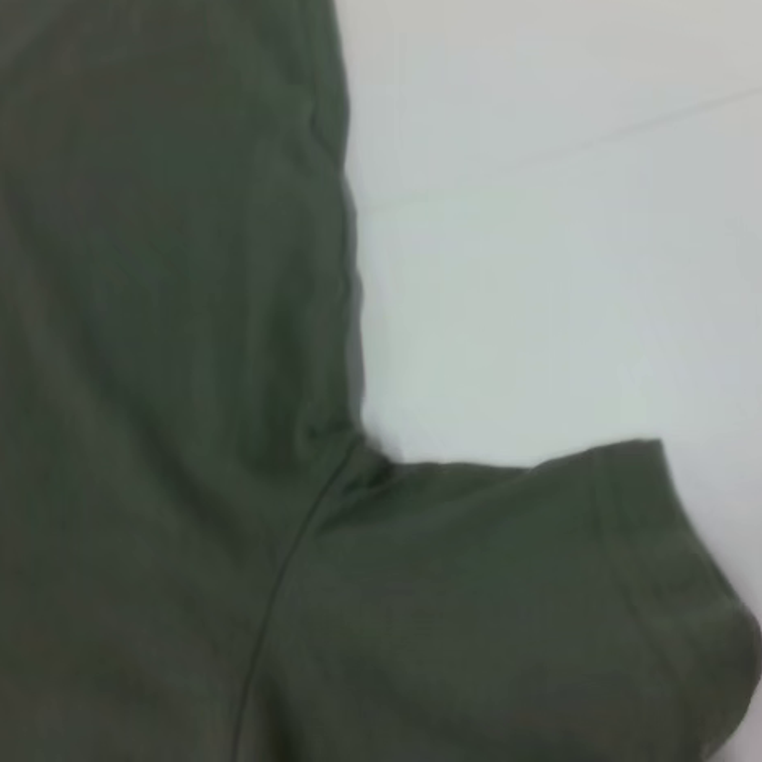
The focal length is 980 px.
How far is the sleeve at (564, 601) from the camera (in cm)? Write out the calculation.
Actual size: about 12.9 cm
Edge pixels: (279, 601), (740, 601)
Size in pixels = 740 - 279 = 461 px
Distance from the camera = focal length * actual size / size in pixels = 980 * 12.9 / 461 = 27.4 cm
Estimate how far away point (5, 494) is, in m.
0.341
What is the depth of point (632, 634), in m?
0.260
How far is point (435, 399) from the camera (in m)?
0.314
